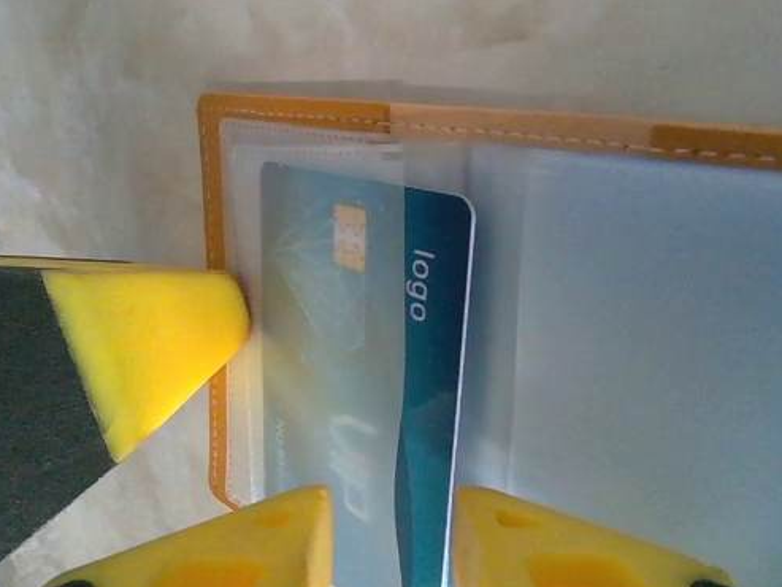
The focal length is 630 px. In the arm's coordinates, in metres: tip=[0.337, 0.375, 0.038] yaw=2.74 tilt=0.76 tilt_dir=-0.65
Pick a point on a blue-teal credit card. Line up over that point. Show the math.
Blue-teal credit card: at (359, 370)
Where the gripper would land: (456, 473)
Offset right in the picture ≈ -0.023 m
Offset up in the picture ≈ 0.011 m
Picture right, in the arm's axes = (cos(yaw), sin(yaw)) = (cos(2.74), sin(2.74)) = (-0.920, 0.391)
Picture up, in the arm's axes = (-sin(yaw), cos(yaw)) = (-0.391, -0.920)
Move = offset right × picture right + offset up × picture up = -0.023 × (-0.920, 0.391) + 0.011 × (-0.391, -0.920) = (0.017, -0.019) m
Goal = tip + move = (0.337, 0.375) + (0.017, -0.019) = (0.354, 0.356) m
Distance to move = √(0.017² + (-0.019)²) = 0.025 m
Lined up before moving (within 0.02 m)? 0.025 ≥ 0.02, so no
